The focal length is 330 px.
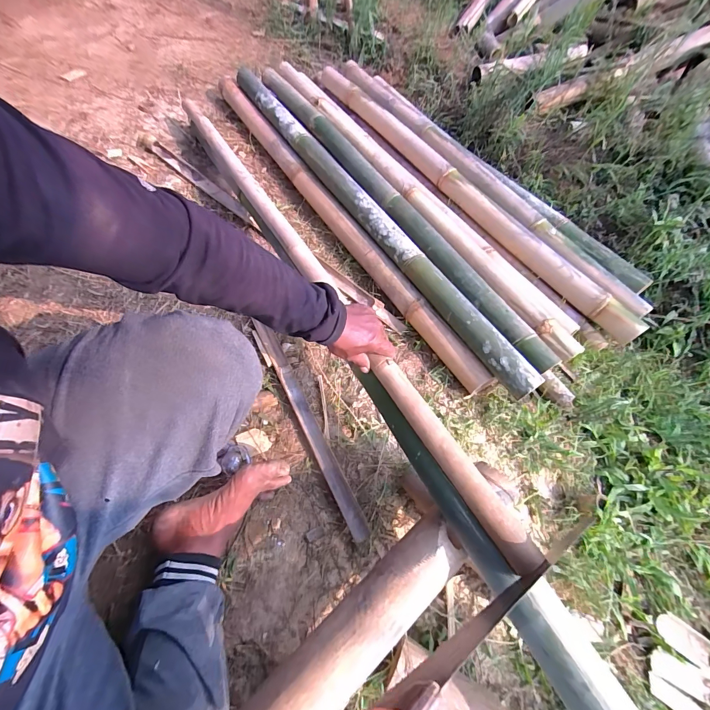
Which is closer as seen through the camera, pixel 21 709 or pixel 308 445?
pixel 21 709

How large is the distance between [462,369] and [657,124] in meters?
1.194

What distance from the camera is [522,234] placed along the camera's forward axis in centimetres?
99.1

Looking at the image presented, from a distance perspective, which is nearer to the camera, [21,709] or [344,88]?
[21,709]

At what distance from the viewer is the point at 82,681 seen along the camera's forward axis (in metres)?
0.323

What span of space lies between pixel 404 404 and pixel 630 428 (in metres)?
0.631

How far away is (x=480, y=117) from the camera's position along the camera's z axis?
56.01 inches

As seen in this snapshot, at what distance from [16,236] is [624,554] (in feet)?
3.148

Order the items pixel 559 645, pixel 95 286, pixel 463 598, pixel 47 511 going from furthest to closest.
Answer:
pixel 95 286, pixel 463 598, pixel 559 645, pixel 47 511

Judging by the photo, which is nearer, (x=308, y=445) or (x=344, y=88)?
(x=308, y=445)

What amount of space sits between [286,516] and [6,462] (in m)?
0.453

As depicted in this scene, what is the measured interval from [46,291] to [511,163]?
1565mm

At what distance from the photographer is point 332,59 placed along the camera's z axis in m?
1.857

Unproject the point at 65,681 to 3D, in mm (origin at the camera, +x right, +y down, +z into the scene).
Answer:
(-272, 307, 313)

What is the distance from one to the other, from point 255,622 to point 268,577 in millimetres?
60

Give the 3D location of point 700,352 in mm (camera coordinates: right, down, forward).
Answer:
(958, -7, 923)

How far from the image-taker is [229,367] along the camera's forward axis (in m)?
0.302

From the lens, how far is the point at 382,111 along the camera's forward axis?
4.309 ft

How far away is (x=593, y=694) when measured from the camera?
354 mm

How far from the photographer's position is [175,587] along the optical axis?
42.3 cm

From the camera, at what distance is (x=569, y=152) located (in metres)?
1.294

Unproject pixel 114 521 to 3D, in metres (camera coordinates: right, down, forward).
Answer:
(-0.237, 0.164, 0.328)

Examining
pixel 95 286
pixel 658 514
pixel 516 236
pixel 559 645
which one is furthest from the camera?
pixel 516 236
